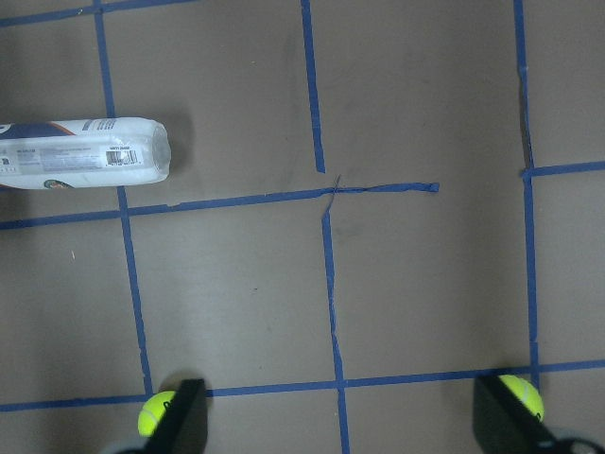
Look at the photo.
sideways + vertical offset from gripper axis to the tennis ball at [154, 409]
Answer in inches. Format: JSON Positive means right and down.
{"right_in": -7.4, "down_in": 7.4}
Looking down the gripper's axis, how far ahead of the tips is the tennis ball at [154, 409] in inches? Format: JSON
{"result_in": 13.0}
